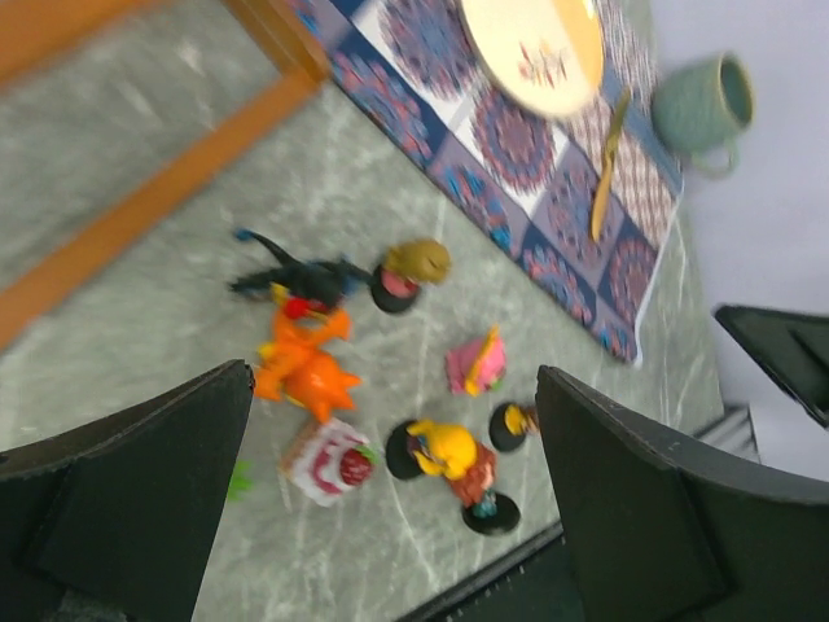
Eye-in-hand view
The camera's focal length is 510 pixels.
| the mustard-yellow figurine near (421, 447) lateral side vs the fingertips | right |
| finger-to-mustard figurine near (419, 262) gap | 20.9 cm |
| forward end effector travel left to the mustard-yellow figurine near (421, 447) | 8.1 cm |
